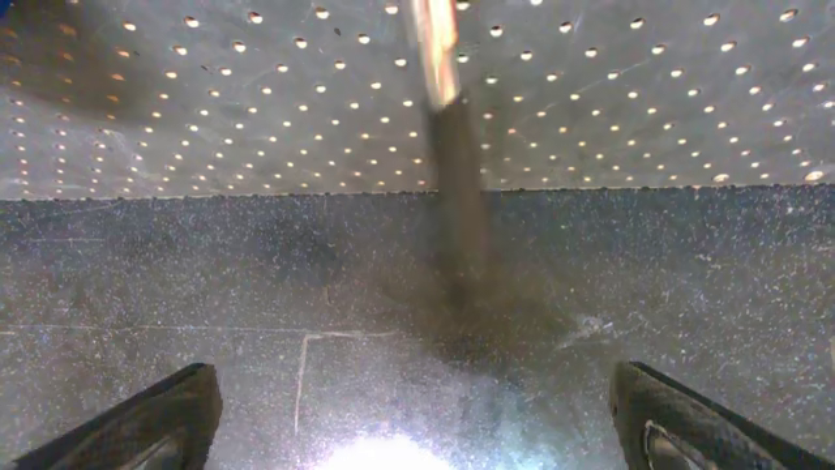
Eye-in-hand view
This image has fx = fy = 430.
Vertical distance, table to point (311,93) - 3.9 in
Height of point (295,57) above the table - 4.8 in
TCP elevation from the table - 6.4 in
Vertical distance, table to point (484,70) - 4.3 in
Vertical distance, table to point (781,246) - 0.0 in
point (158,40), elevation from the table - 5.2 in
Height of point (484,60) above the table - 4.5 in
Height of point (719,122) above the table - 2.7 in
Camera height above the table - 10.4 in
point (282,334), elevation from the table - 0.0 in
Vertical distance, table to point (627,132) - 2.4 in
